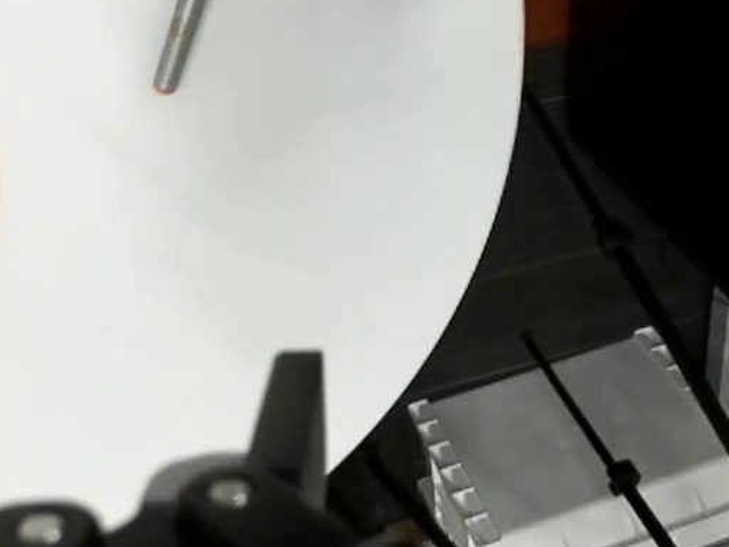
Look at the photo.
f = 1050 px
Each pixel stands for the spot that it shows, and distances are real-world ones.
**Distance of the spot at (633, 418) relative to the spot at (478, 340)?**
I get 25.6cm.

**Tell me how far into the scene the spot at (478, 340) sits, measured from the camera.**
Roughly 160.3cm.

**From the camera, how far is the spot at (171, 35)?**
That's 42.6cm.

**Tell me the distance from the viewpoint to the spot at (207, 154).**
The depth is 46.6cm.

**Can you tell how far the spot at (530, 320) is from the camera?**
Estimated at 162.1cm.

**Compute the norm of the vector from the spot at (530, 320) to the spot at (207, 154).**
Roughly 120.7cm in a straight line.

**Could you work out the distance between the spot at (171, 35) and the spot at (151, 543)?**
The distance is about 33.9cm.

